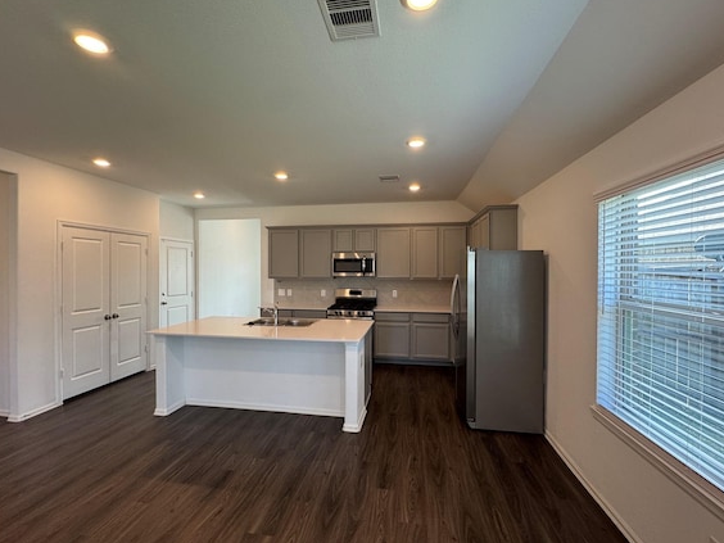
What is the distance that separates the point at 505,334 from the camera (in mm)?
3067

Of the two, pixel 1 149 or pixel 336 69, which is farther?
pixel 1 149

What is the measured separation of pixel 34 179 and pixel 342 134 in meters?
3.33

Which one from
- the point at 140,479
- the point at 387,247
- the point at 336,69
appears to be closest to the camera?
the point at 336,69

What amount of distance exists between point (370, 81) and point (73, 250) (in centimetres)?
398

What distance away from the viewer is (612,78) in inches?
63.5

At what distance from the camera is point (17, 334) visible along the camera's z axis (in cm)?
319

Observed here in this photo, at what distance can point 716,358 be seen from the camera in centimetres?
144

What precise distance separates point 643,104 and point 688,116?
24 cm

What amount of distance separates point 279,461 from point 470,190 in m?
3.94

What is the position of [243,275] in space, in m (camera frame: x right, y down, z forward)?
(-2.81, 0.10, 7.57)

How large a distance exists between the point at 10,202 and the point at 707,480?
18.3 ft

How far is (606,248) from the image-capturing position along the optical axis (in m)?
2.18

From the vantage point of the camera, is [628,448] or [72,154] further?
[72,154]

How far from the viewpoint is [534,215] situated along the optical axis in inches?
131

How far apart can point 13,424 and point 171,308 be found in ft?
8.15

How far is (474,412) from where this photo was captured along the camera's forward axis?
3134mm

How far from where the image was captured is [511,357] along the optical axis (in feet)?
10.1

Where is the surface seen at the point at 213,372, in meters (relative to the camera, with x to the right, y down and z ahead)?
(-1.65, 1.13, 3.57)

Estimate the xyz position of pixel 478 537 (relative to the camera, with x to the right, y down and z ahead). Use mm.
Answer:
(664, 1525, 1865)

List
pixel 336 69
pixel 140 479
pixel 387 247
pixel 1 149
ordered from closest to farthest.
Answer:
pixel 336 69, pixel 140 479, pixel 1 149, pixel 387 247

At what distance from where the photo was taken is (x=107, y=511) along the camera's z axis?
78.8 inches

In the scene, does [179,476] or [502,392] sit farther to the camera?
[502,392]
